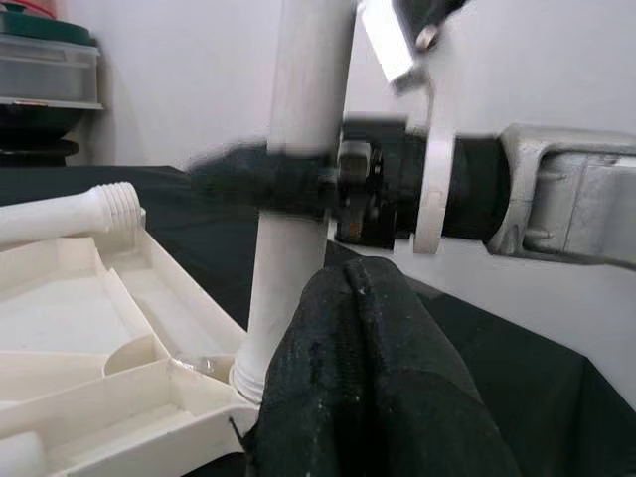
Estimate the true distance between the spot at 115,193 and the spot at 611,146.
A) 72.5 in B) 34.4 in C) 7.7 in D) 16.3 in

D

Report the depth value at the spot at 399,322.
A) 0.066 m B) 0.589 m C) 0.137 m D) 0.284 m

A

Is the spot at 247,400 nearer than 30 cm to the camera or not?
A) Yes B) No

A

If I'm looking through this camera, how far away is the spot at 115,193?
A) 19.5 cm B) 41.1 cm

B

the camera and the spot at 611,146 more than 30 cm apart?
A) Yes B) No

B

